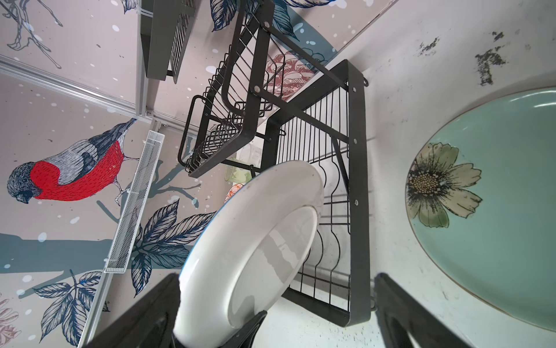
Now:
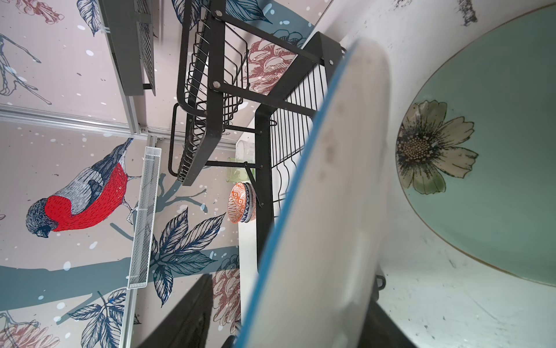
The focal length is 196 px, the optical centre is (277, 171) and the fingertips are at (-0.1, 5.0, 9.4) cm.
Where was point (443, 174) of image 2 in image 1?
[447, 211]
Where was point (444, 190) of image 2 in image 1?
[447, 226]
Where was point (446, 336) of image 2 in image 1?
out of view
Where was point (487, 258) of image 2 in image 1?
[483, 295]
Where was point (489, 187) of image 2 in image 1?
[489, 230]
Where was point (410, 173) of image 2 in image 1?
[417, 205]
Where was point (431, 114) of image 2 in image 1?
[442, 156]
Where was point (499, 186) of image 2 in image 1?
[498, 231]
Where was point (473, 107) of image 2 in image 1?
[482, 157]
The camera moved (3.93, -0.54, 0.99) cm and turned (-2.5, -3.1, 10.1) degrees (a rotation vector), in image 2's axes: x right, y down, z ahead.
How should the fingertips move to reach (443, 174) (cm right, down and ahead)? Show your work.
Same point in image 1: (447, 211)
Lens distortion: small
Corrected for the turn = (447, 211) rotated by (2.5, 3.1, -10.1) degrees = (470, 171)
Shift in x = 470 − 443 = 27 px
Pixels from centre = 470 − 277 = 193 px
Depth = (focal length × move right − pixels from centre × move ahead) ÷ shift = (196 × 3.93 − 193 × 0.99) ÷ 27 = (770.28 − 191.07) ÷ 27 = 579.21 ÷ 27 = 21.5 cm
Right of the camera = (x − centre x) × depth ÷ focal length = (443 − 277) × 21.5 ÷ 196 = 18.2 cm
Down from the camera = (y − centre y) × depth ÷ focal length = (174 − 171) × 21.5 ÷ 196 = 0.3 cm
Offset = (right, down, depth) − fingertips = (18.2, 0.3, 21.5) − (-0.1, 5.0, 9.4) = (18.3, -4.7, 12.1) cm
Would closing now pinch that exact spot? no
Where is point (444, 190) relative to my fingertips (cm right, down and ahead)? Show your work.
Same point in image 1: (447, 226)
Lens distortion: small
Corrected for the turn = (447, 226) rotated by (2.5, 3.1, -10.1) degrees = (472, 187)
Shift in x = 472 − 444 = 28 px
Pixels from centre = 472 − 277 = 195 px
Depth = (focal length × move right − pixels from centre × move ahead) ÷ shift = (196 × 3.93 − 195 × 0.99) ÷ 28 = (770.28 − 193.05) ÷ 28 = 577.23 ÷ 28 = 20.6 cm
Right of the camera ≈ 17.7 cm
Down from the camera ≈ 1.9 cm
Offset = (right, down, depth) − fingertips = (17.7, 1.9, 20.6) − (-0.1, 5.0, 9.4) = (17.8, -3.1, 11.2) cm
Would closing now pinch that exact spot? no
